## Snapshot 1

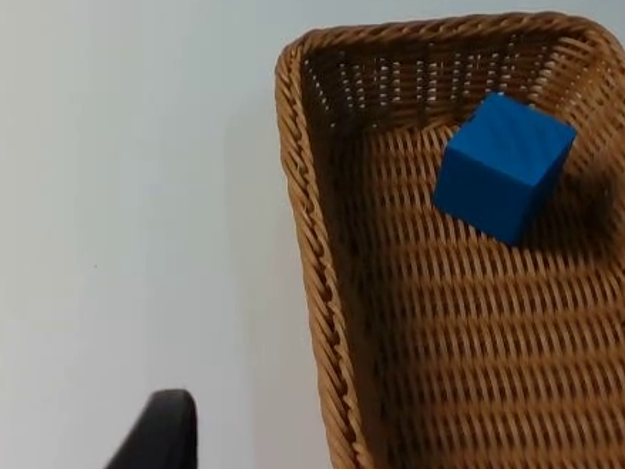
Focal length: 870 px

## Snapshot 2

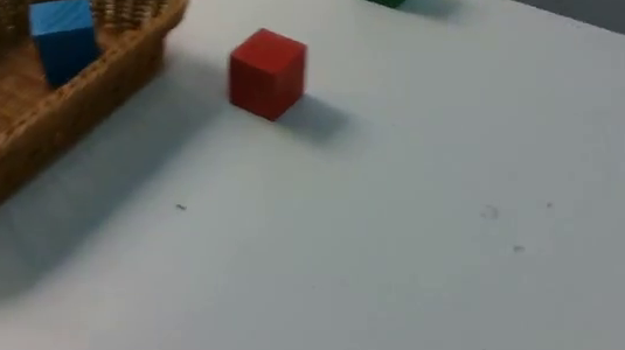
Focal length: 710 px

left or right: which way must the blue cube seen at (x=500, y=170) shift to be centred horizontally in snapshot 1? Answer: Left
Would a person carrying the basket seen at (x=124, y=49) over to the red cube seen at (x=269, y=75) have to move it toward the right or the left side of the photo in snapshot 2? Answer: Right
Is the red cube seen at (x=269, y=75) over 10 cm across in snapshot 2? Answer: Nope
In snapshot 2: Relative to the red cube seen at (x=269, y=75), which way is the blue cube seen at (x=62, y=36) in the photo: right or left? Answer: Left
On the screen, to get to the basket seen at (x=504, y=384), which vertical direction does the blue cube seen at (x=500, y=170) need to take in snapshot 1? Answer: Down
